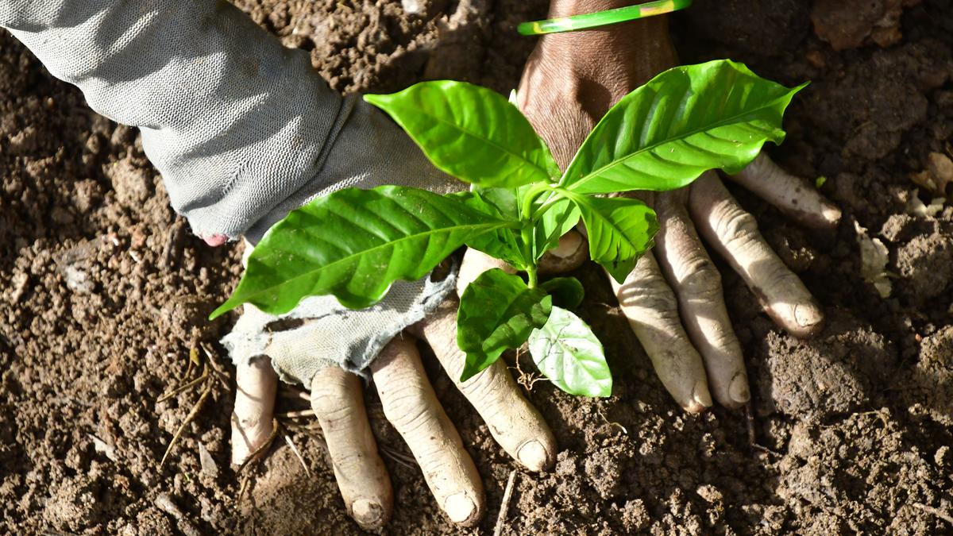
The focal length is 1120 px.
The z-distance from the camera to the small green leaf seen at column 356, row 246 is 17.5 inches.
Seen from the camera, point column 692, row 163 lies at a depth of 18.0 inches.
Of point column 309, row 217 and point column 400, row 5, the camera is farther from point column 400, row 5.
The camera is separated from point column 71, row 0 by 21.1 inches.
